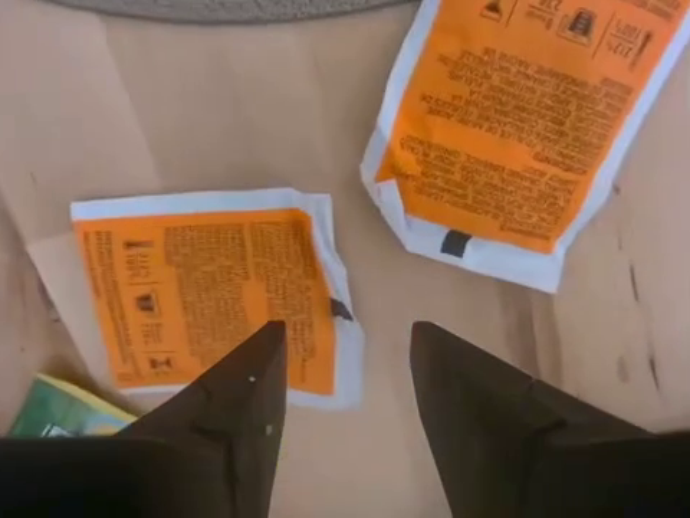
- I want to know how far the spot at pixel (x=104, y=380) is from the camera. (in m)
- 0.143 m
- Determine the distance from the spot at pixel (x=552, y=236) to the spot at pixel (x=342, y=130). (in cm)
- 6.4 cm
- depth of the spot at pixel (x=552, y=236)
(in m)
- 0.131 m
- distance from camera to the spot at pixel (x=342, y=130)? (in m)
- 0.120 m
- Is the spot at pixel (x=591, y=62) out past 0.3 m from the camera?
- no
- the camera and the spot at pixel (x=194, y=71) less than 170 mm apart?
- yes
